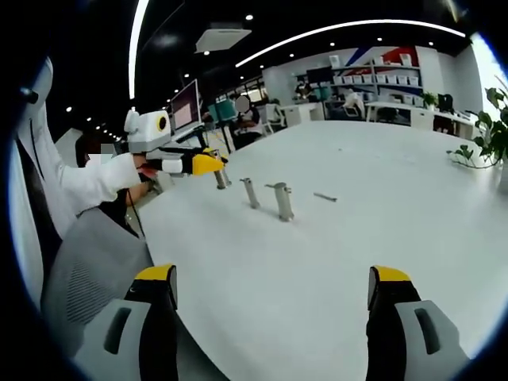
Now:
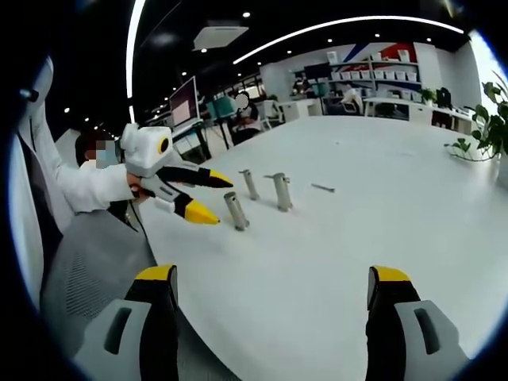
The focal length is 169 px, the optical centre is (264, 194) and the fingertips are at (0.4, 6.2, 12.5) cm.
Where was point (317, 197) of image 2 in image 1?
[319, 206]
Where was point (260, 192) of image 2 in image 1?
[261, 201]
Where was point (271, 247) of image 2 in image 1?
[272, 256]
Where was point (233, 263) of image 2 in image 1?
[233, 270]
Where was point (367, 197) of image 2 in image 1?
[369, 206]
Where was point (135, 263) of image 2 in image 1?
[134, 266]
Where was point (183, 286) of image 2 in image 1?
[182, 292]
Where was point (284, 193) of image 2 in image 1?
[285, 203]
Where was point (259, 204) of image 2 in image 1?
[259, 212]
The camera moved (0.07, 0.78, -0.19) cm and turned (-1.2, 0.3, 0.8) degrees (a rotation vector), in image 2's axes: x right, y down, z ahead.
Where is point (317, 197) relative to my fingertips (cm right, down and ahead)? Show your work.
Same point in image 1: (319, 206)
Lens distortion: small
Corrected for the turn = (319, 206) rotated by (1.2, -0.3, -0.8) degrees = (318, 202)
Shift in y = 202 − 197 = 5 px, too small to triangulate
Depth ≈ 29.6 cm
Right of the camera ≈ 9.7 cm
Down from the camera ≈ 0.5 cm
Offset = (right, down, depth) − fingertips = (9.7, 0.5, 29.6) − (0.4, 6.2, 12.5) = (9.3, -5.7, 17.1) cm
Between the fingers? no
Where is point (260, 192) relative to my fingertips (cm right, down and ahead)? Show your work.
Same point in image 1: (261, 201)
Lens distortion: small
Corrected for the turn = (261, 201) rotated by (1.2, -0.3, -0.8) degrees = (260, 198)
Shift in y = 198 − 192 = 6 px, too small to triangulate
Depth ≈ 36.1 cm
Right of the camera ≈ -0.7 cm
Down from the camera ≈ -0.3 cm
Offset = (right, down, depth) − fingertips = (-0.7, -0.3, 36.1) − (0.4, 6.2, 12.5) = (-1.1, -6.5, 23.6) cm
Between the fingers? no
